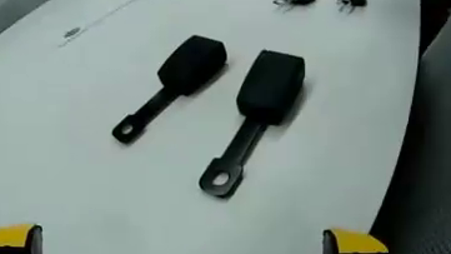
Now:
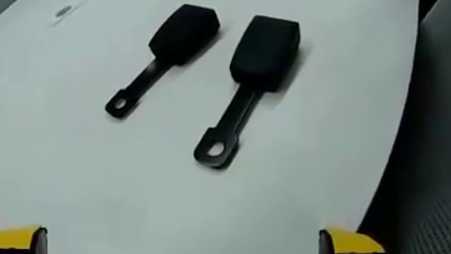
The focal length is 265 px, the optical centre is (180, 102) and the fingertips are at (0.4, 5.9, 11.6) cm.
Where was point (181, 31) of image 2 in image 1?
[190, 62]
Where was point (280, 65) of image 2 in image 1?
[285, 100]
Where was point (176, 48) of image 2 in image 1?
[184, 78]
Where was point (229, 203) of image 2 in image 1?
[231, 231]
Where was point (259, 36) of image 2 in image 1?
[265, 71]
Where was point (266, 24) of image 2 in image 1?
[273, 59]
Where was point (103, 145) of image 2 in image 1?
[106, 168]
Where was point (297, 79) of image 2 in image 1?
[301, 113]
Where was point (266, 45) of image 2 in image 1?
[272, 80]
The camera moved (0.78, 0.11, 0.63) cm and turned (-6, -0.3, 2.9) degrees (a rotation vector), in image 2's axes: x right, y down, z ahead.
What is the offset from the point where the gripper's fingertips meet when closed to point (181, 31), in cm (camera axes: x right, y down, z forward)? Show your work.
Same point in image 1: (190, 62)
Lens distortion: small
With the camera's turn undone = (190, 62) rotated by (6, 0.3, -2.9) degrees = (189, 33)
Parallax in x = 189 - 181 = 8 px, too small to triangulate
Depth by eye ≈ 27.6 cm
Right of the camera ≈ 0.1 cm
Down from the camera ≈ -7.6 cm
Offset = (right, down, depth) - fingertips = (0.1, -7.6, 27.6) - (0.4, 5.9, 11.6) = (-0.3, -13.5, 16.0) cm
Between the fingers? no
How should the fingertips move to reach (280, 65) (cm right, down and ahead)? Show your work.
Same point in image 1: (285, 100)
Lens distortion: small
With the camera's turn undone = (285, 100) rotated by (6, 0.3, -2.9) degrees = (286, 67)
Parallax in x = 286 - 280 = 6 px, too small to triangulate
Depth by eye ≈ 21.1 cm
Right of the camera ≈ 8.4 cm
Down from the camera ≈ -3.1 cm
Offset = (right, down, depth) - fingertips = (8.4, -3.1, 21.1) - (0.4, 5.9, 11.6) = (8.0, -9.0, 9.5) cm
Between the fingers? no
